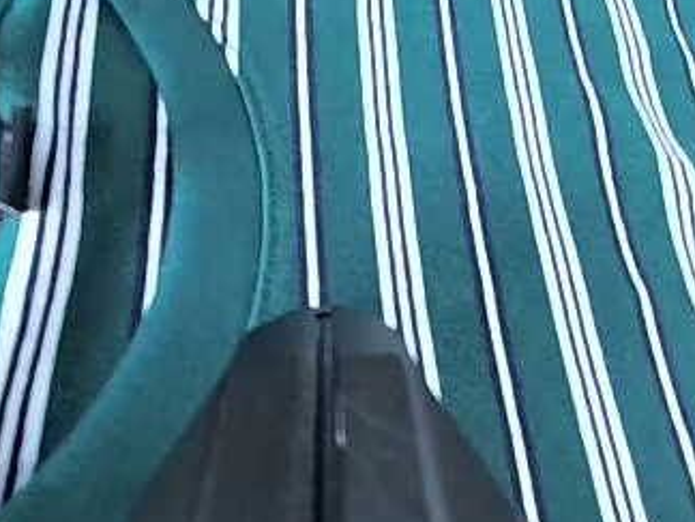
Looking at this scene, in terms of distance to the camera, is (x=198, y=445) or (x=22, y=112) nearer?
(x=198, y=445)

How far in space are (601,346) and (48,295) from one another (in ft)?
0.310

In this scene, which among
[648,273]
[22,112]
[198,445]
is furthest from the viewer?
[648,273]

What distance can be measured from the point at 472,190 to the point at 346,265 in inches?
1.33

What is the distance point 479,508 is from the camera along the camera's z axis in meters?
0.059

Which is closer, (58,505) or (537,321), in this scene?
(58,505)

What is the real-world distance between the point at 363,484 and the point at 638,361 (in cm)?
8.3

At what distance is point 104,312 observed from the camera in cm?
8.4

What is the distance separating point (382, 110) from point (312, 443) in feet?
0.266

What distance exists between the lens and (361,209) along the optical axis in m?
0.115

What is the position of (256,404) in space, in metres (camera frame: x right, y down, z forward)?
(-0.009, 0.015, 0.066)

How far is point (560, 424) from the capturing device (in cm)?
11.2

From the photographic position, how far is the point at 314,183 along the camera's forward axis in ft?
0.372

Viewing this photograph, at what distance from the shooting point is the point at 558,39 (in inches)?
6.36

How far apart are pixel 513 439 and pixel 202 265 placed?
57 mm

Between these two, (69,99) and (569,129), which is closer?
(69,99)

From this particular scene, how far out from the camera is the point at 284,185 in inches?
4.35

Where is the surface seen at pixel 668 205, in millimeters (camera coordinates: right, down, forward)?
(67, -12, 148)

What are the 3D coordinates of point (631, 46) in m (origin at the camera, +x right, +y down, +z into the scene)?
(0.069, -0.053, 0.173)

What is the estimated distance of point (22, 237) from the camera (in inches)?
3.24

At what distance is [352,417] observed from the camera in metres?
0.065

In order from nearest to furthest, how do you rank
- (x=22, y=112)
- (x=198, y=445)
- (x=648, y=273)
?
1. (x=198, y=445)
2. (x=22, y=112)
3. (x=648, y=273)
